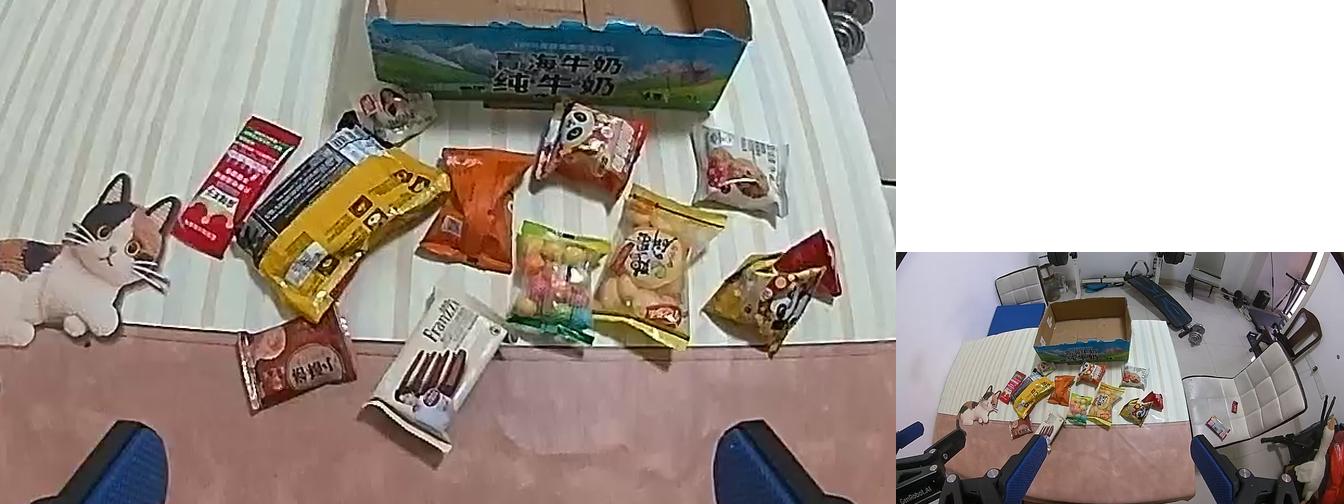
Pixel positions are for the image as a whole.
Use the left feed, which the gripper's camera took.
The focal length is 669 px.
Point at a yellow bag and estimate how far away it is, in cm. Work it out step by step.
Location: (343, 215)
Endpoints: (267, 286), (402, 151)
Apparent span = √((402 − 267)² + (286 − 151)²) = 191 px
Physical span ≈ 15.2 cm
Distance from the camera = focal length × physical span ÷ apparent span = 669 × 15.2 ÷ 191 = 53.2 cm
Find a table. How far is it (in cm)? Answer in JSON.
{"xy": [0, 449], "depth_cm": 45.7}
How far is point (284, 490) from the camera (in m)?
0.45
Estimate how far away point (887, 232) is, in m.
0.52
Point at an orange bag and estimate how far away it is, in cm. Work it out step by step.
Location: (484, 204)
Endpoints: (463, 264), (487, 149)
Apparent span = √((487 − 463)² + (264 − 149)²) = 117 px
Physical span ≈ 9.6 cm
Distance from the camera = focal length × physical span ÷ apparent span = 669 × 9.6 ÷ 117 = 54.9 cm
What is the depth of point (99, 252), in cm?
52.9
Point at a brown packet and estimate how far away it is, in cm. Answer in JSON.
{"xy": [297, 358], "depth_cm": 49.0}
